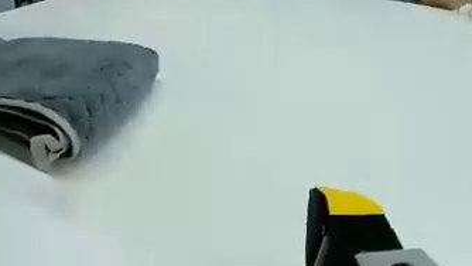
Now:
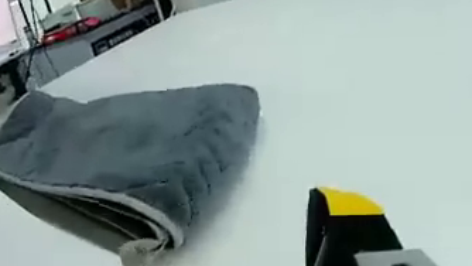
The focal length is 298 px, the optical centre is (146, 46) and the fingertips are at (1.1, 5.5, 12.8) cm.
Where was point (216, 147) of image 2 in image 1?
[116, 85]
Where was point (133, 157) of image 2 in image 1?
[47, 82]
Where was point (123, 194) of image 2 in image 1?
[37, 103]
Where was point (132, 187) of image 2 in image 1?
[45, 98]
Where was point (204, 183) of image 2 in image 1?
[102, 108]
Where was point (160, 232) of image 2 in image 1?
[62, 137]
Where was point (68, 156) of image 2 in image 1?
out of view
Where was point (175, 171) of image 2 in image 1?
[81, 95]
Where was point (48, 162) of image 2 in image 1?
out of view
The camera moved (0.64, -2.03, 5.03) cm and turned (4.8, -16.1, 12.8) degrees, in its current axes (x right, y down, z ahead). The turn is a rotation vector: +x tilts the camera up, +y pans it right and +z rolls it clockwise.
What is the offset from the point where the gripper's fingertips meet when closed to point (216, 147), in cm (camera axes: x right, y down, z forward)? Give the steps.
Match in image 1: (116, 85)
Lens distortion: too large to triangulate
Depth ≈ 20.3 cm
Right of the camera ≈ 5.0 cm
Down from the camera ≈ 7.3 cm
From the fingertips = (right, down, depth) - fingertips = (5.0, 7.3, 20.3) - (1.1, 5.5, 12.8) = (3.9, 1.8, 7.5) cm
Between the fingers? no
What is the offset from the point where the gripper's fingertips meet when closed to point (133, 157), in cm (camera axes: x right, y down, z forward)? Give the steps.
Match in image 1: (47, 82)
Lens distortion: too large to triangulate
Depth ≈ 22.2 cm
Right of the camera ≈ -1.0 cm
Down from the camera ≈ 8.7 cm
From the fingertips = (right, down, depth) - fingertips = (-1.0, 8.7, 22.2) - (1.1, 5.5, 12.8) = (-2.1, 3.2, 9.4) cm
Between the fingers? no
